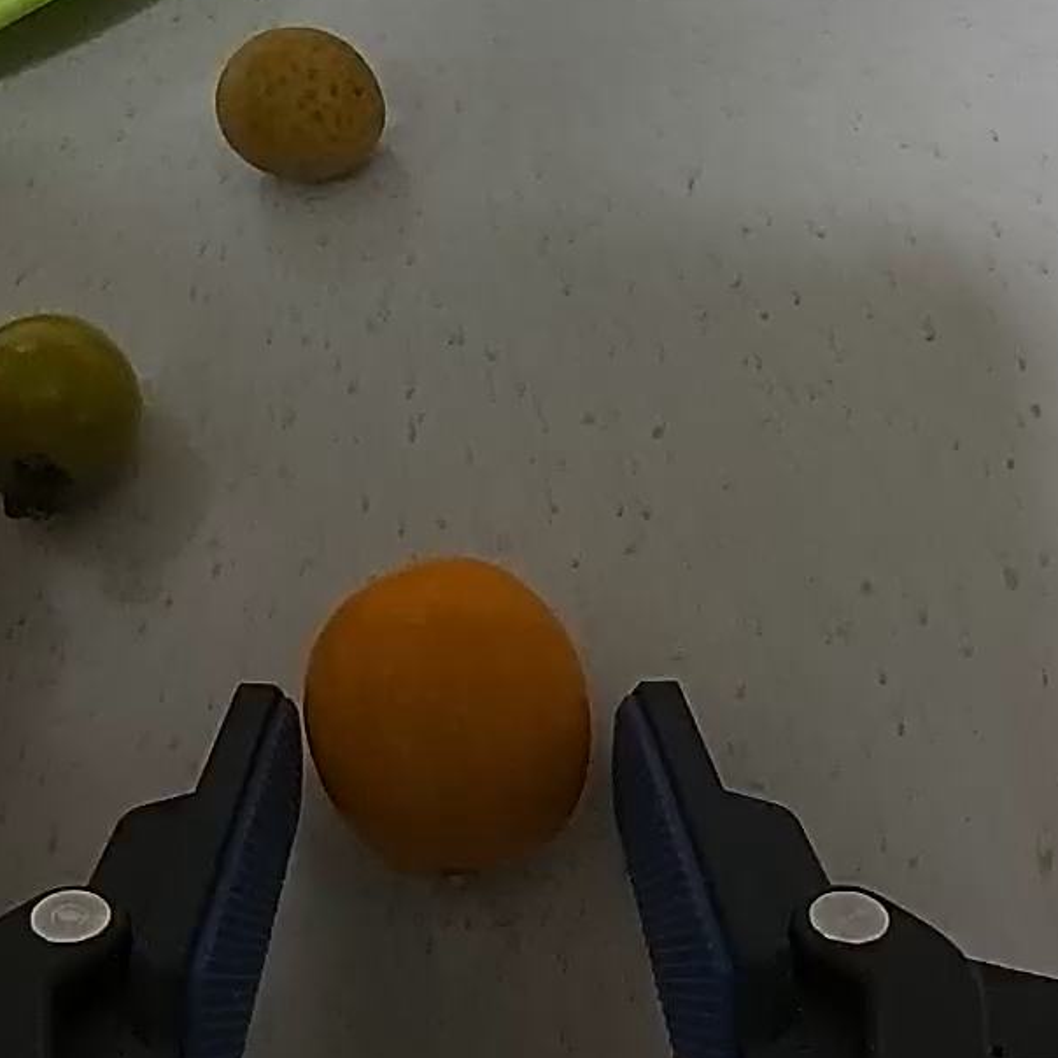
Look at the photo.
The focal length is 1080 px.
Question: Would the lens need a shorter focus distance for the small brown fruit at column 298, row 98 than for the orange at column 444, row 684?
Answer: No.

Question: Suppose a person claims the orange at column 444, row 684 is farther from the lens than the small brown fruit at column 298, row 98. Is that person wrong or right?
Answer: Wrong.

